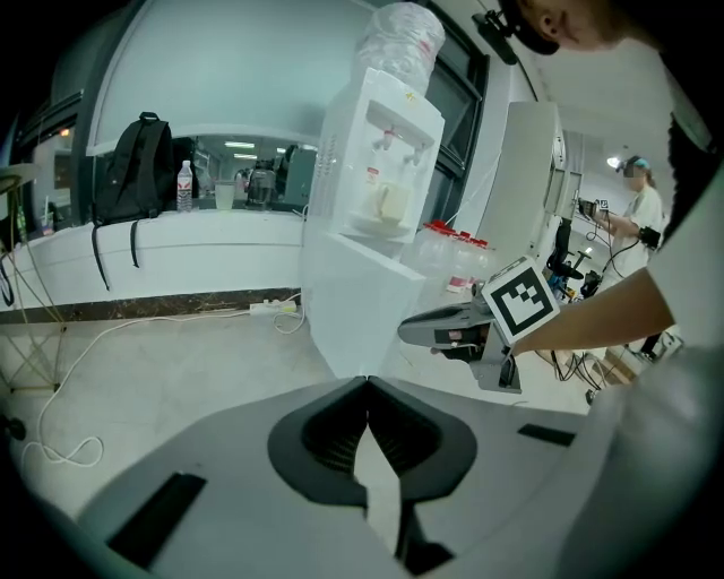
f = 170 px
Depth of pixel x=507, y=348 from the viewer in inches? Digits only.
6.0
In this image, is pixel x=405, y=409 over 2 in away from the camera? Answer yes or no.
yes
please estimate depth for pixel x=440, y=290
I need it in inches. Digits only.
35.2
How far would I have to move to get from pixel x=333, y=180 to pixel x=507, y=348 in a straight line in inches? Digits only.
18.9
